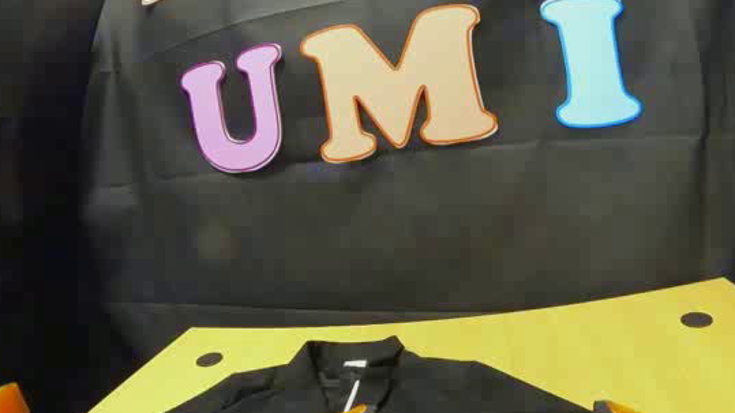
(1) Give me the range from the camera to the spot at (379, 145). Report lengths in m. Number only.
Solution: 0.862
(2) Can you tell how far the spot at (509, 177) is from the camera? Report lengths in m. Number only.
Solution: 0.793
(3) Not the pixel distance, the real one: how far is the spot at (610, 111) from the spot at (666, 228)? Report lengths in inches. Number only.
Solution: 10.6
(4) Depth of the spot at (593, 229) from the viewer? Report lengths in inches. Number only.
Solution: 29.3
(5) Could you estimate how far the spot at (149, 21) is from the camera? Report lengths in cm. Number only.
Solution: 97.4
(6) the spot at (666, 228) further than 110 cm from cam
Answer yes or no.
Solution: No.
